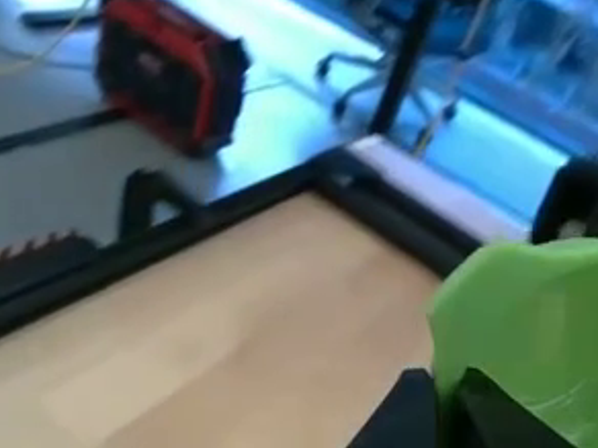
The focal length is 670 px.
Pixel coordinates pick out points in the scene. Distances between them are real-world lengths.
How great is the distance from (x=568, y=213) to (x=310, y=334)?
288 millimetres

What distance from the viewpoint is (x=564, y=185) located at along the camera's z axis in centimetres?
25.6

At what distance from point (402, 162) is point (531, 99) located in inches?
108.83

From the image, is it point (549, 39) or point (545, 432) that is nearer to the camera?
point (545, 432)

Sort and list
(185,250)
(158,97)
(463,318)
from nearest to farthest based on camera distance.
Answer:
(463,318) < (185,250) < (158,97)

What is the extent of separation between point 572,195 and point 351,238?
385 mm

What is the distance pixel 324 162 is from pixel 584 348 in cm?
58.4

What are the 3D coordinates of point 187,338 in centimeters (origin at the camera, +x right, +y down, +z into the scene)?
(-7.8, 8.2, 47.6)

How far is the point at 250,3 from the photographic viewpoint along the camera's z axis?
369.3 cm

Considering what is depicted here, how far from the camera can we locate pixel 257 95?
2.843m

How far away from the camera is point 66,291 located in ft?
1.550

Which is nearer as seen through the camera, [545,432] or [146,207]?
[545,432]

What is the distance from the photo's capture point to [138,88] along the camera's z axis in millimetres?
2380

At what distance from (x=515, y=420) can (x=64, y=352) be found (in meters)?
0.406

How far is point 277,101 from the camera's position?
2845 mm

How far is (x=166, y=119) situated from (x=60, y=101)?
16.91 inches

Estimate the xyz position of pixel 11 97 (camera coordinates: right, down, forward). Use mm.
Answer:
(-972, -427, 2424)

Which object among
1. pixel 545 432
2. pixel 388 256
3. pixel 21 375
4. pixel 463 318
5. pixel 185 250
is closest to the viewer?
pixel 545 432

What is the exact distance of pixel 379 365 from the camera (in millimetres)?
503

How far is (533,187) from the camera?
9.265 feet

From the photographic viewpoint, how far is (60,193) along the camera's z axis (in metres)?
2.065

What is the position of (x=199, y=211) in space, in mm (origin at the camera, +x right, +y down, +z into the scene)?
(-79, -9, 557)

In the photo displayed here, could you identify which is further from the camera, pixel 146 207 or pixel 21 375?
pixel 146 207
